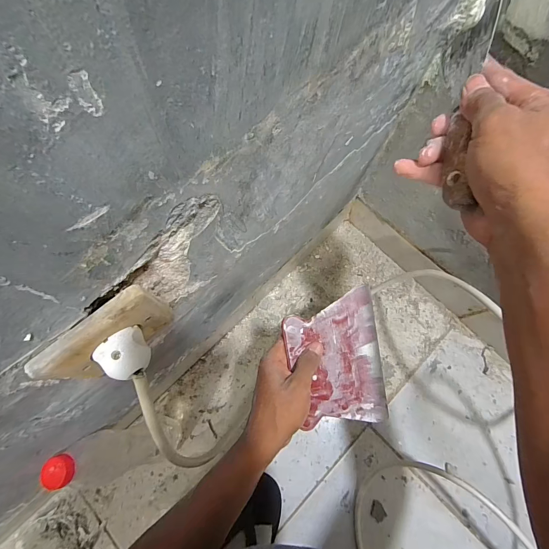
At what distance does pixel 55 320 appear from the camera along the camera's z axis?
0.179 m

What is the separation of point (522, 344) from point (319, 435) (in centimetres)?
40.6

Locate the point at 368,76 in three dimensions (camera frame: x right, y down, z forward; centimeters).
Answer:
(7.1, -15.0, 24.1)

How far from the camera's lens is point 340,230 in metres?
0.646

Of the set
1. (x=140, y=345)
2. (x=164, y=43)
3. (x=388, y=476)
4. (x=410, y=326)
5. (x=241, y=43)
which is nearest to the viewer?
(x=164, y=43)

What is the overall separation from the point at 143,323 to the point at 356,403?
0.935 feet

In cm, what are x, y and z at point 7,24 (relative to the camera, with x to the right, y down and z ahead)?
(-6.5, -6.1, 7.8)

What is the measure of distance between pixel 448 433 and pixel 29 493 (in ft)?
1.995

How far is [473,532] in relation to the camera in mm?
489

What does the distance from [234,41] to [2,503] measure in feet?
1.604

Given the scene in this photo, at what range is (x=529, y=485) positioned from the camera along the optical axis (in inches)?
8.31

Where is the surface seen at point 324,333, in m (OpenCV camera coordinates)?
(0.061, 0.072, 0.386)

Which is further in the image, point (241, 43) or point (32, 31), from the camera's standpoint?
point (241, 43)

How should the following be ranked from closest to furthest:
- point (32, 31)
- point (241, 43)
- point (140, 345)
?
point (32, 31), point (241, 43), point (140, 345)

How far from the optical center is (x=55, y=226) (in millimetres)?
132

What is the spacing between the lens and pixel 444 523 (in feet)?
1.621

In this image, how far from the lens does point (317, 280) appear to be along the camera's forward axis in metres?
0.618

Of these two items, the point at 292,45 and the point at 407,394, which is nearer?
the point at 292,45

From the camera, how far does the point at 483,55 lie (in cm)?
24.0

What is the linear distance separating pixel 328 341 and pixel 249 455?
151 mm

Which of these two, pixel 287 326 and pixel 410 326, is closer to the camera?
pixel 287 326

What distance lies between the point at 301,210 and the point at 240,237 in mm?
99

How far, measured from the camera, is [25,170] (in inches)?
4.17
